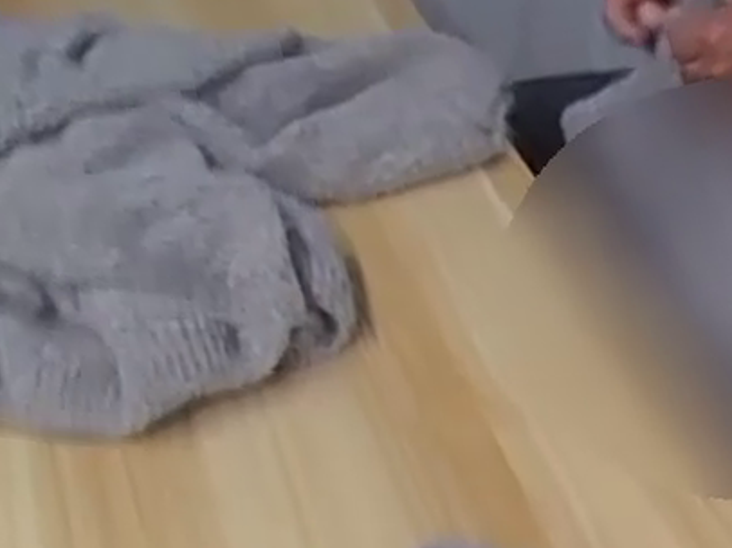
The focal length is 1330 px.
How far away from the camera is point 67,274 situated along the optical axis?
73.7cm

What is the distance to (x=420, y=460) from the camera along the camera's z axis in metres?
0.685

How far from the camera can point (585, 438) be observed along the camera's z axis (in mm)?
757

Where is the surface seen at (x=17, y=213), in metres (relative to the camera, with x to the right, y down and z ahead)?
(-0.204, -0.035, 0.771)

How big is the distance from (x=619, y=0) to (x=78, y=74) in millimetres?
383

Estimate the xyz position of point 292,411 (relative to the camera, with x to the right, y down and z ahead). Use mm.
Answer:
(-38, 73, 700)

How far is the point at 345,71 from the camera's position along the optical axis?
92.1 centimetres

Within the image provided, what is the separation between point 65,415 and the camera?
0.692 m

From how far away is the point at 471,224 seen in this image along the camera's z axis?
33.71 inches

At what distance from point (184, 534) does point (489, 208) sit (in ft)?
1.035

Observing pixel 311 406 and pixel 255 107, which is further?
pixel 255 107

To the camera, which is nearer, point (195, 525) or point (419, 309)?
point (195, 525)

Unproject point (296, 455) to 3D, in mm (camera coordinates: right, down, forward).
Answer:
(-36, 93, 684)

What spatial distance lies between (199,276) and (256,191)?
6.1cm

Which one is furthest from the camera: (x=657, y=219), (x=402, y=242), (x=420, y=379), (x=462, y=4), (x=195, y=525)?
(x=462, y=4)

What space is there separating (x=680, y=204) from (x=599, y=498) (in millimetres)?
301

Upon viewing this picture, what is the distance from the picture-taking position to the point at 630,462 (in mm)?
753

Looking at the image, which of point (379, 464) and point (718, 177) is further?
point (718, 177)

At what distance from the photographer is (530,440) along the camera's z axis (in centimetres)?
73.0

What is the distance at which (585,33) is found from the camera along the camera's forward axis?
59.13 inches

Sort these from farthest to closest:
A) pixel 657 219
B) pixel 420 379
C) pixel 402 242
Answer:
pixel 657 219, pixel 402 242, pixel 420 379

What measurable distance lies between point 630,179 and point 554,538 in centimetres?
35.4

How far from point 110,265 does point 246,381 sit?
0.099 m
